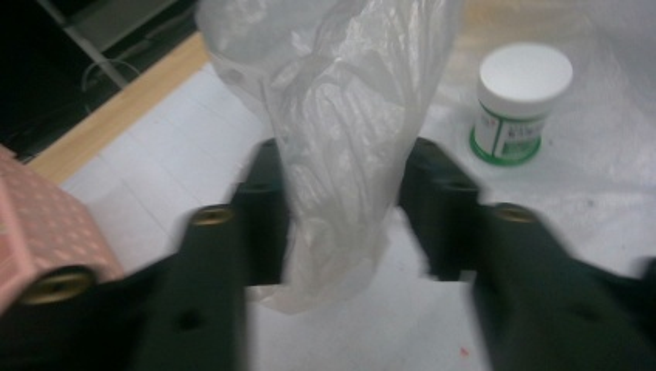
pixel [362, 302] or pixel [13, 88] farther away:
pixel [13, 88]
pixel [81, 76] z distance from camera:
135 cm
relative depth pixel [155, 34] wrt pixel [625, 263]:
153 cm
pixel [197, 314] distance to camera:
6 cm
sensor-to-pixel [502, 347] distance:
6 cm
pixel [625, 263] to pixel [13, 88] straight line:
181 cm
